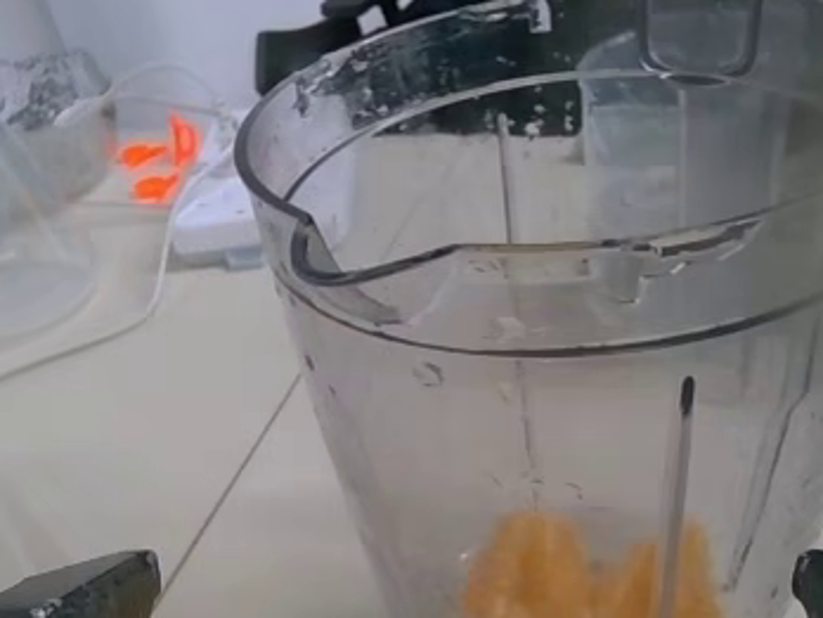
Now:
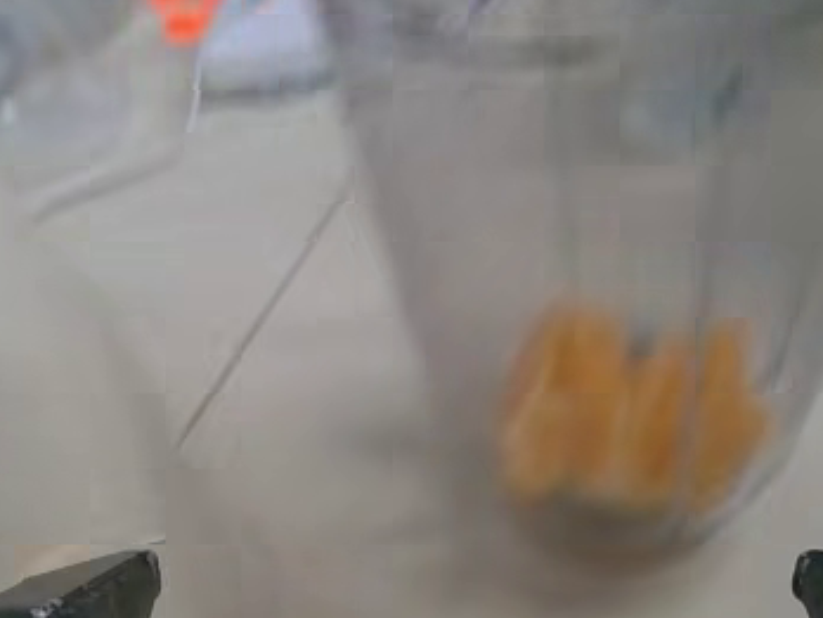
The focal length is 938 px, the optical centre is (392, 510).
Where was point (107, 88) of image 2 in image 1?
[75, 251]
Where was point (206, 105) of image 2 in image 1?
[173, 270]
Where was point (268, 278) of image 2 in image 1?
[229, 454]
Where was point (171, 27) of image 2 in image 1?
[141, 192]
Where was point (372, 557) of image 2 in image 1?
out of view
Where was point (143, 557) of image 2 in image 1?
on the gripper
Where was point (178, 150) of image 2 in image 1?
[143, 316]
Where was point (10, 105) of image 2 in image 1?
out of view
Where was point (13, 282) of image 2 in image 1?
out of view
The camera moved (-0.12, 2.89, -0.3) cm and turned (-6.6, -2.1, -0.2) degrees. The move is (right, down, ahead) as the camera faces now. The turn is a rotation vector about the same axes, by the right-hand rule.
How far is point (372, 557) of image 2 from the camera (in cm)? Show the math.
In image 1: out of view, so can't triangulate
Estimated depth: about 28.3 cm
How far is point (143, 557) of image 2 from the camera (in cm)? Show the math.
In image 1: it moves with the camera, so can't triangulate
Estimated depth: about 9.7 cm
